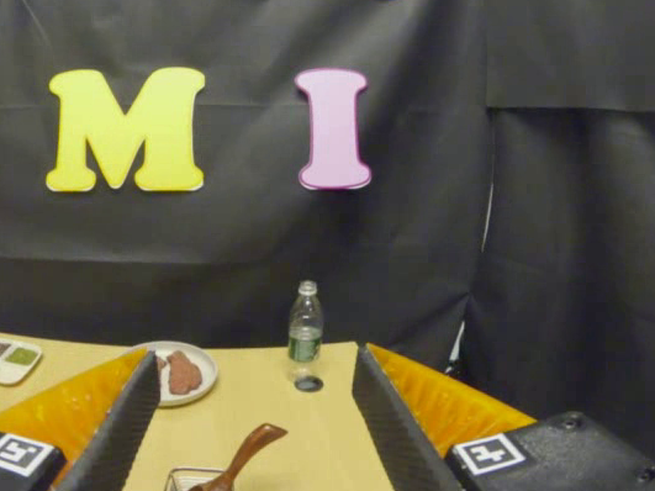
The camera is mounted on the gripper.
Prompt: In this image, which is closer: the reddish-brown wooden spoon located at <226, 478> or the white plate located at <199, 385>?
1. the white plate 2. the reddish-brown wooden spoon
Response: 2

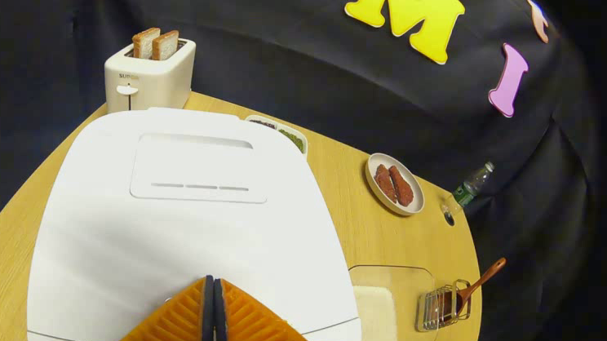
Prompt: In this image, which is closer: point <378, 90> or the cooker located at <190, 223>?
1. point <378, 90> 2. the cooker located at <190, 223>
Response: 2

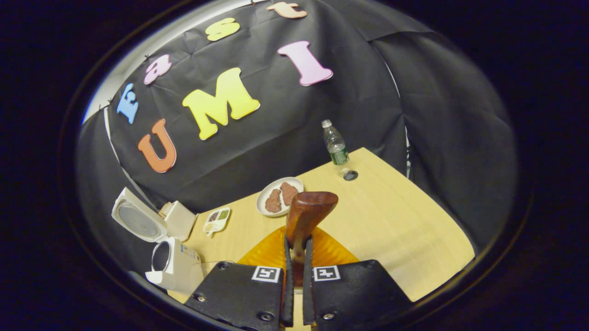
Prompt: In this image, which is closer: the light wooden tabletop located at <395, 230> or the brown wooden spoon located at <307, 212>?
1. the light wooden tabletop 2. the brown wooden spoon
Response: 2

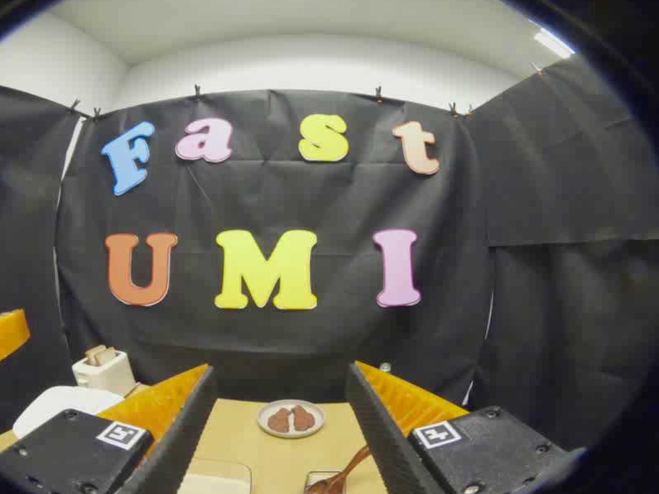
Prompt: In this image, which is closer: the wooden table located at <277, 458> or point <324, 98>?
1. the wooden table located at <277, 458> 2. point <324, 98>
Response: 1

